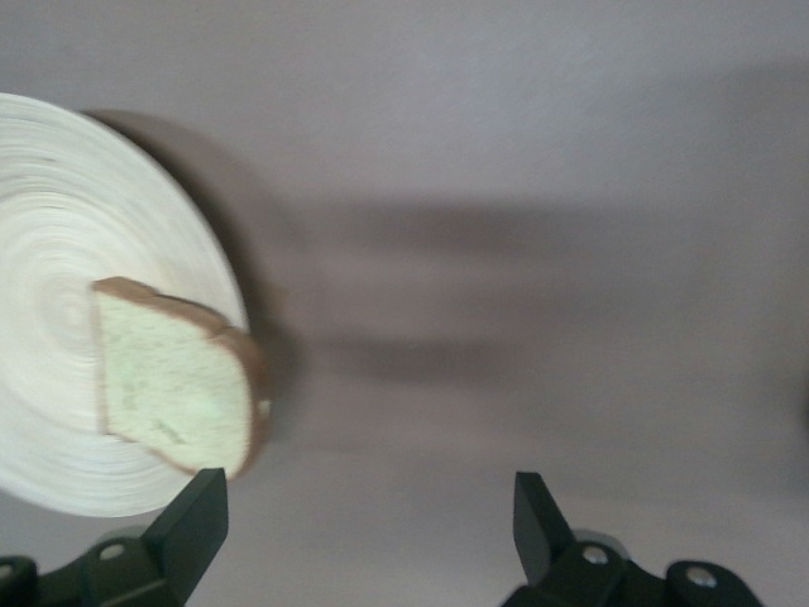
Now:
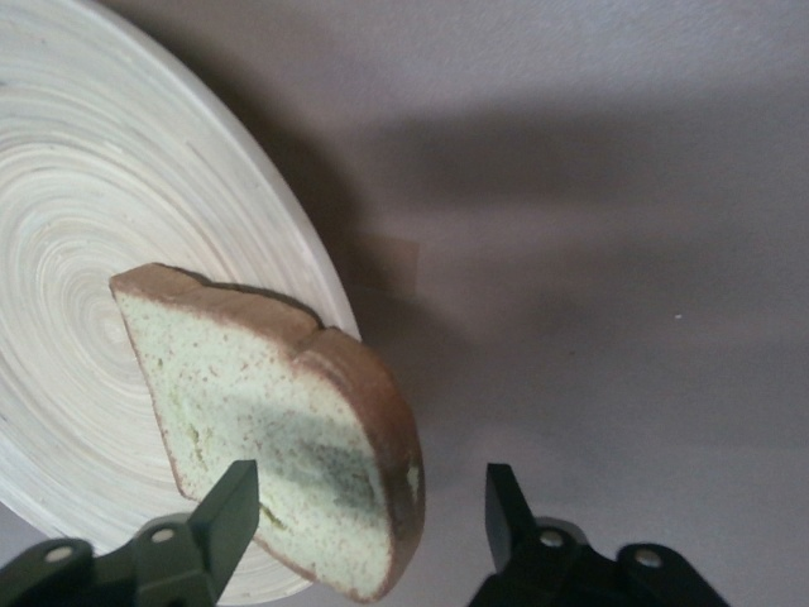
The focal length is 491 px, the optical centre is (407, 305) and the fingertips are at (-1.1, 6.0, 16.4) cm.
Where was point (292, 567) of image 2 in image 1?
[182, 469]
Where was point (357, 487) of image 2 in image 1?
[234, 410]
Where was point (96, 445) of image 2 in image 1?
[32, 399]
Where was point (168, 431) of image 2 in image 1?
[108, 385]
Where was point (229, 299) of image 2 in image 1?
[176, 304]
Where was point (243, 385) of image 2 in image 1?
[177, 352]
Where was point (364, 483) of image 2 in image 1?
[239, 407]
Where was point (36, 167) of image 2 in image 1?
[50, 205]
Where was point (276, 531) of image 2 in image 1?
[177, 444]
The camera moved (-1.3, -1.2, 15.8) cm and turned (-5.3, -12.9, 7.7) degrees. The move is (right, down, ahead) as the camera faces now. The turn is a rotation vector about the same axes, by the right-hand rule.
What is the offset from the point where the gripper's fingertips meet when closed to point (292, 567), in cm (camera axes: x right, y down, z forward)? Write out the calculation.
Match in image 1: (182, 469)
Lens distortion: small
Corrected for the turn = (182, 469) rotated by (5.3, 12.9, -7.7) degrees = (327, 430)
Shift in y = 430 − 567 = -137 px
Pixels from centre = 430 − 305 = 125 px
Depth = (focal length × move down − pixels from centre × move ahead) / shift = (491 × (-1.2) − 125 × 15.8) / (-137) = (-589.2 − 1975) / (-137) = -2564.2 / (-137) = 18.7 cm
Right of the camera = (x − centre x) × depth / focal length = (292 − 407) × 18.7 / 491 = -4.4 cm
Down from the camera = (y − centre y) × depth / focal length = (567 − 305) × 18.7 / 491 = 10.0 cm
From the fingertips = (right, down, depth) − fingertips = (-4.4, 10.0, 18.7) − (-1.1, 6.0, 16.4) = (-3.3, 4.0, 2.3) cm
Would the fingertips close on that exact spot? no
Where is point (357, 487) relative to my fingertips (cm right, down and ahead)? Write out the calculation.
Match in image 1: (234, 410)
Lens distortion: small
Corrected for the turn = (234, 410) rotated by (5.3, 12.9, -7.7) degrees = (364, 373)
Shift in y = 373 − 487 = -114 px
Pixels from centre = 373 − 305 = 68 px
Depth = (focal length × move down − pixels from centre × move ahead) / shift = (491 × (-1.2) − 68 × 15.8) / (-114) = (-589.2 − 1074.4) / (-114) = -1663.6 / (-114) = 14.6 cm
Right of the camera = (x − centre x) × depth / focal length = (357 − 407) × 14.6 / 491 = -1.5 cm
Down from the camera = (y − centre y) × depth / focal length = (487 − 305) × 14.6 / 491 = 5.4 cm
From the fingertips = (right, down, depth) − fingertips = (-1.5, 5.4, 14.6) − (-1.1, 6.0, 16.4) = (-0.4, -0.6, -1.8) cm
Would the fingertips close on that exact spot? yes
